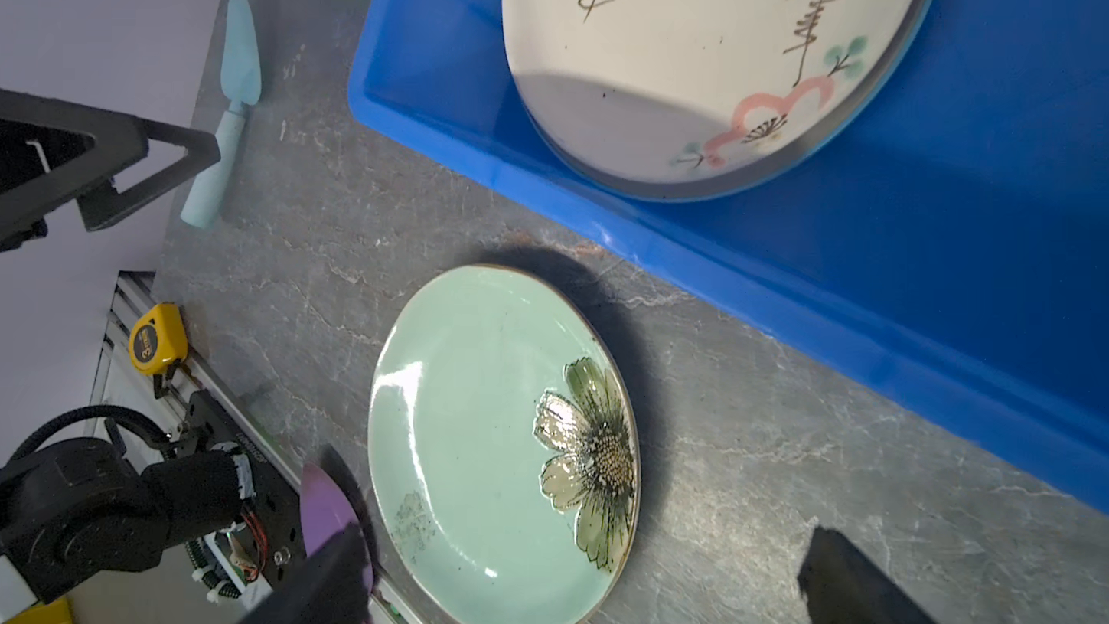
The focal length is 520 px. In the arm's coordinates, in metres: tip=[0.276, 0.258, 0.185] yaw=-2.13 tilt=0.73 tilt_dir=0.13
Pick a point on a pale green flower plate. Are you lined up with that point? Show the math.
Pale green flower plate: at (493, 450)
Where the gripper would land if lowered vertically: (760, 403)
Offset right in the picture ≈ -0.154 m
Offset up in the picture ≈ -0.036 m
Picture right, in the arm's axes = (cos(yaw), sin(yaw)) = (cos(-2.13), sin(-2.13)) = (-0.531, -0.848)
Picture up, in the arm's axes = (-sin(yaw), cos(yaw)) = (0.848, -0.531)
Move = offset right × picture right + offset up × picture up = -0.154 × (-0.531, -0.848) + (-0.036) × (0.848, -0.531) = (0.051, 0.150) m
New position = tip + move = (0.276, 0.258) + (0.051, 0.150) = (0.327, 0.408) m
Distance to move = √(0.051² + 0.150²) = 0.158 m
Lined up (within 0.02 m)? 0.158 ≥ 0.02, so no
